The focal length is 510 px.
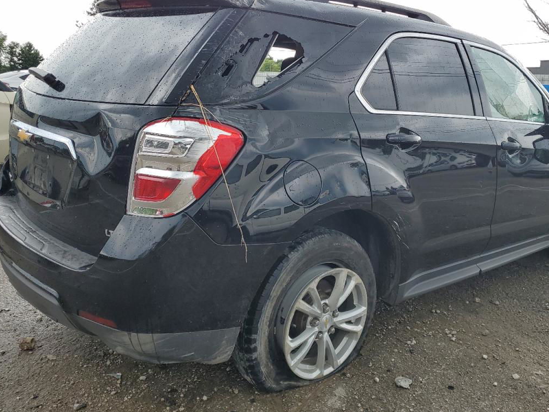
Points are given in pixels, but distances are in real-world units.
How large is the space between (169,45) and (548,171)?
8.90 ft

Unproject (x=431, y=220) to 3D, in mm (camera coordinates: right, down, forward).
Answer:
(828, 77, 2657)

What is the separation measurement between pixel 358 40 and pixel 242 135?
87cm

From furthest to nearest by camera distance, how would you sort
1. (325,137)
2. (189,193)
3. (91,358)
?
(91,358)
(325,137)
(189,193)

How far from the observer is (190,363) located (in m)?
2.67

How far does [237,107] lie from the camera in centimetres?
196

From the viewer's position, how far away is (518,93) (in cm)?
338

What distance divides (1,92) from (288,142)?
5.01m

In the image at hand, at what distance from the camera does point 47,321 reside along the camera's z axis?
307 centimetres

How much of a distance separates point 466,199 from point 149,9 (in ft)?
6.28

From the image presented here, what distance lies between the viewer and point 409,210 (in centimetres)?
251

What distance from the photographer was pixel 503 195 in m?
3.08

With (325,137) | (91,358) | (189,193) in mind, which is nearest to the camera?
(189,193)

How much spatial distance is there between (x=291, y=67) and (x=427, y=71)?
3.06 ft

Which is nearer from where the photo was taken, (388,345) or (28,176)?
(28,176)

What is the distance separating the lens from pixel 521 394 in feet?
7.96

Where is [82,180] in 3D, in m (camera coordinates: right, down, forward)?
(-0.74, -0.10, 2.03)

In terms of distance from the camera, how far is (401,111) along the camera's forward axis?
2515 mm

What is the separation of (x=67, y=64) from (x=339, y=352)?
187 cm

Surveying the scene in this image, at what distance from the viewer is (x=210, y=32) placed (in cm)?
200

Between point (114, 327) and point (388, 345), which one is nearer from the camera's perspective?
point (114, 327)

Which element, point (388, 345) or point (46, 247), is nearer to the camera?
point (46, 247)

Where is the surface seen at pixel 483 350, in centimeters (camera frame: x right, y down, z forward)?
(116, 80, 281)
